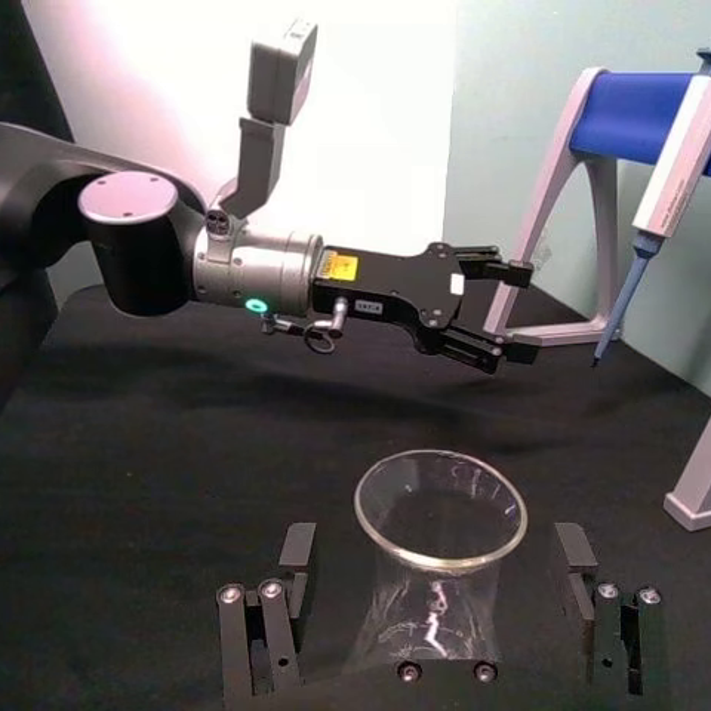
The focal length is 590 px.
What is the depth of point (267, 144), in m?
0.306
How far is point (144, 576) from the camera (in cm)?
30.7
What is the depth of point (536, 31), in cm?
76.0
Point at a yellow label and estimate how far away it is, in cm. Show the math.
Location: (339, 267)
Endpoints: (322, 262), (357, 271)
Apparent size = sqrt((357 - 322)**2 + (271 - 262)**2) = 36 px
Actual size ~ 2.3 cm
Distance from the camera = focal length * actual size / apparent size = 590 * 2.3 / 36 = 37.7 cm
